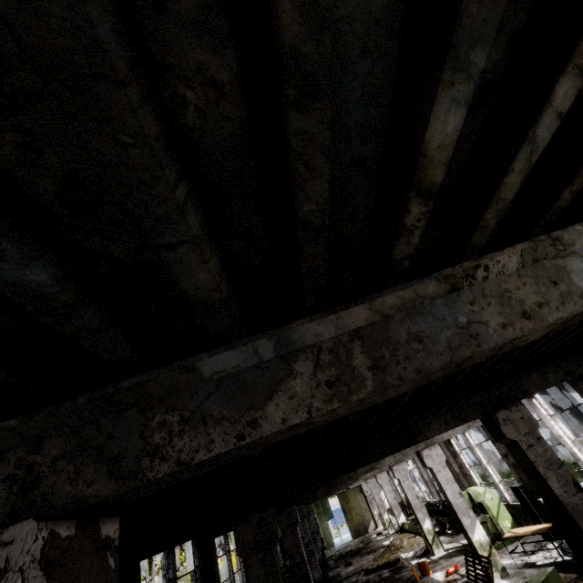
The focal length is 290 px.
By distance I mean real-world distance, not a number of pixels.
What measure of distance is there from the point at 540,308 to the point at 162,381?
1.92 m

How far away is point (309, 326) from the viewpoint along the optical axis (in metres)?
1.41

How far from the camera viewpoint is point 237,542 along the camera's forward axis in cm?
564

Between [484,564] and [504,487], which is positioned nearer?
[484,564]

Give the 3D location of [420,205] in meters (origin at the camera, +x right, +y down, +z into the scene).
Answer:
(0.59, -0.39, 1.33)

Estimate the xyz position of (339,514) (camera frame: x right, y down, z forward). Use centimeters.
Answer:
(746, 3474, 4547)

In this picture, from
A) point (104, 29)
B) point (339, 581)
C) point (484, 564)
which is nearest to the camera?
point (104, 29)

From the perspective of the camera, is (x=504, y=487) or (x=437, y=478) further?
(x=504, y=487)

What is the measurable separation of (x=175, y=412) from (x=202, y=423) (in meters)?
0.13

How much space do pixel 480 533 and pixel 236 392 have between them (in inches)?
522

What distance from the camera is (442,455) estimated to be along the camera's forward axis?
11.3m

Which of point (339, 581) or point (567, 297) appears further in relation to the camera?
point (339, 581)

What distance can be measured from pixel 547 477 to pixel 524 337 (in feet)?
22.0

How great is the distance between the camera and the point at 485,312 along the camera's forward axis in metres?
1.50

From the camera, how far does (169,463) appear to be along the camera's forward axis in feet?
4.16

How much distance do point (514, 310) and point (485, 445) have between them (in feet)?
124

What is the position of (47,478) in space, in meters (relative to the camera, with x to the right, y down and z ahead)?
(-1.03, 0.79, 1.24)

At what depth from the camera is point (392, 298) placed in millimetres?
1465

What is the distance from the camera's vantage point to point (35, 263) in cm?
96

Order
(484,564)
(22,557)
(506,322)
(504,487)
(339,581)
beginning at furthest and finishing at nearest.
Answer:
(339,581) → (504,487) → (484,564) → (506,322) → (22,557)

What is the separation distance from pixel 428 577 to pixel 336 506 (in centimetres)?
4795

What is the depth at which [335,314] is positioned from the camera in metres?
1.42

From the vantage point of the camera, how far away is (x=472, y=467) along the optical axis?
15039 millimetres
